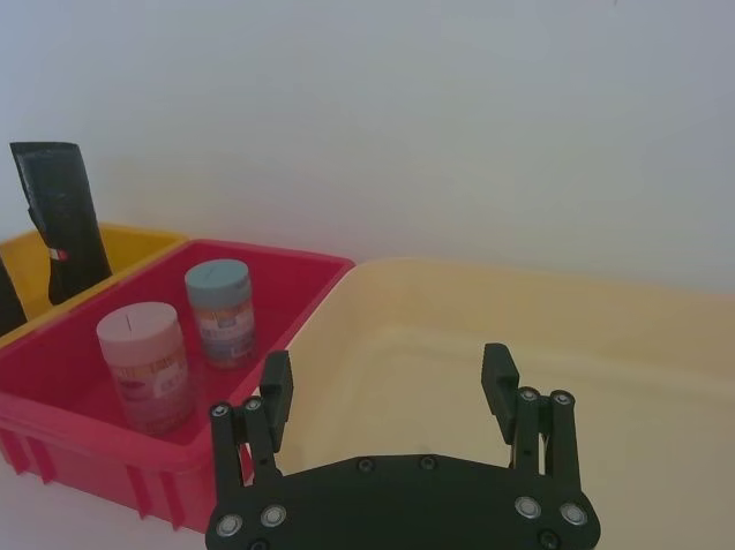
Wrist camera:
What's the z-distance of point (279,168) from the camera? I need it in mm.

approx. 442 mm

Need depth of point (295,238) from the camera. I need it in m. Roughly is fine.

approx. 0.47 m

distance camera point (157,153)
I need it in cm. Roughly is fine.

approx. 48 cm

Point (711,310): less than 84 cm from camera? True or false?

true

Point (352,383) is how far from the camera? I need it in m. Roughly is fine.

approx. 0.36 m

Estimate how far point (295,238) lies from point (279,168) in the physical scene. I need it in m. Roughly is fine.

approx. 0.07 m

